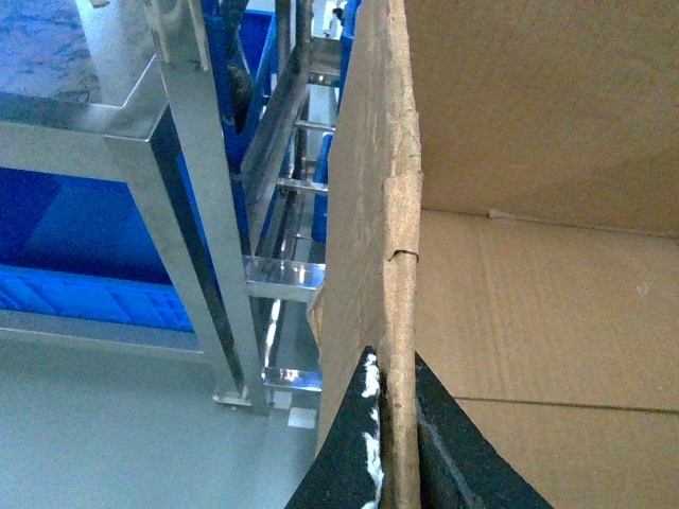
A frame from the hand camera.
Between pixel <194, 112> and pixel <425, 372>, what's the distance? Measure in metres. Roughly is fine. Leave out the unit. 0.30
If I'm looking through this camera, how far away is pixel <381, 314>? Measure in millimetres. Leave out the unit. 86
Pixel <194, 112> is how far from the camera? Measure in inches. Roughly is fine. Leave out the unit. 13
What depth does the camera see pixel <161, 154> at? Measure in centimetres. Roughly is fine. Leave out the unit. 35
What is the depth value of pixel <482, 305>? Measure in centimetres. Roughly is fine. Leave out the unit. 31
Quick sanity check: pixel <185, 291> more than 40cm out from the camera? Yes.
